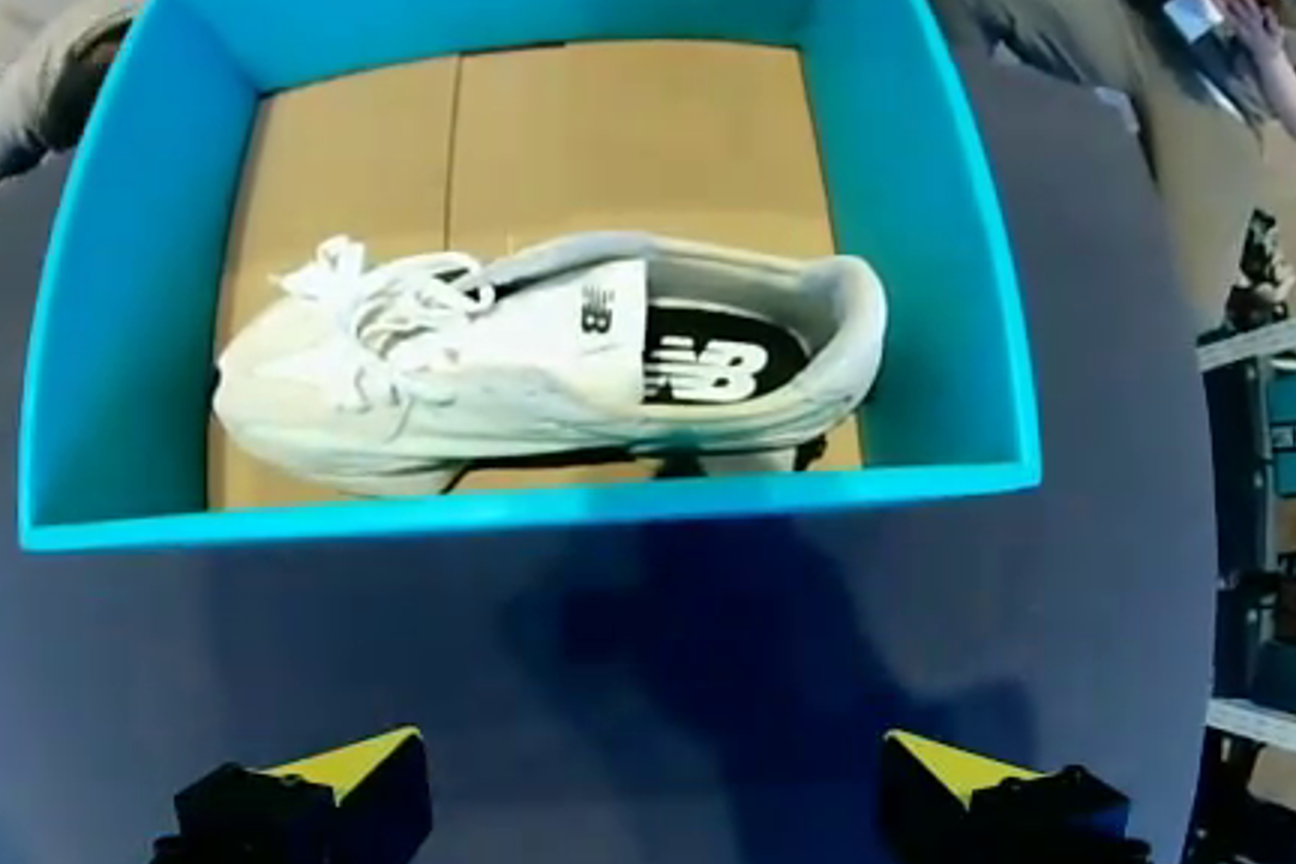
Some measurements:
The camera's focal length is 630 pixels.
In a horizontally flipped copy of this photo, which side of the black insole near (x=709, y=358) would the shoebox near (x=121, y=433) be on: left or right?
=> Right.
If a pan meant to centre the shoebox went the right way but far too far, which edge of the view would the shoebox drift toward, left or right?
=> Right.
